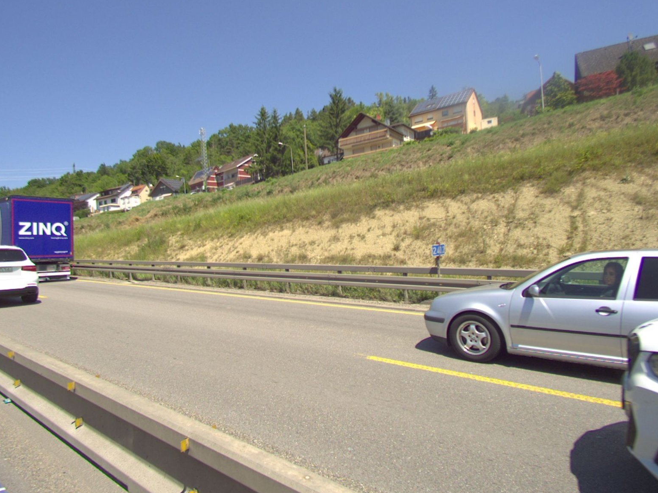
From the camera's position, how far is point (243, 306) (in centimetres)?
1054

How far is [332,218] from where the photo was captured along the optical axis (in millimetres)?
20243

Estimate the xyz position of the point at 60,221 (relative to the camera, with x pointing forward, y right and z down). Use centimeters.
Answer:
(1815, -1195, -108)

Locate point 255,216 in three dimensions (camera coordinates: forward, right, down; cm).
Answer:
(2444, -427, -173)

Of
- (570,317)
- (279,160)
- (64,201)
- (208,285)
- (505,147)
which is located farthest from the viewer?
(279,160)

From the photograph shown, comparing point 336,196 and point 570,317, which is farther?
point 336,196

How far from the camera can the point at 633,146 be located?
15.6 metres

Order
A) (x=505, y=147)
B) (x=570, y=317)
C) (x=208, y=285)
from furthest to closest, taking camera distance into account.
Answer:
(x=505, y=147), (x=208, y=285), (x=570, y=317)

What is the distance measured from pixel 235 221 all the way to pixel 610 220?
18.0m

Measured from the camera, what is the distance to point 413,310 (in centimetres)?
948

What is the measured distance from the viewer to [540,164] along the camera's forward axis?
55.9ft

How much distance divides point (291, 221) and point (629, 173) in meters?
13.9

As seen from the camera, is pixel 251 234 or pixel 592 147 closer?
pixel 592 147

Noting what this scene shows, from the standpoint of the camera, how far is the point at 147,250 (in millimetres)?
27152

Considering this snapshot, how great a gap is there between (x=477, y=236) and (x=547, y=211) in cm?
233

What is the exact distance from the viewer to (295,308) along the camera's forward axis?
1017 centimetres

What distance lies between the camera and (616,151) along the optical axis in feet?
52.0

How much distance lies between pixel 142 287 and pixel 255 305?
7.72 metres

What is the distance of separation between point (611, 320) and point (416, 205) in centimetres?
1382

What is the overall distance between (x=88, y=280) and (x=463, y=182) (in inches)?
704

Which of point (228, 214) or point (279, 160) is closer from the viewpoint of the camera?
point (228, 214)

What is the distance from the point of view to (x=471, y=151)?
3459 centimetres

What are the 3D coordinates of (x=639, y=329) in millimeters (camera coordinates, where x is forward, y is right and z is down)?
(4441, 3054, 799)
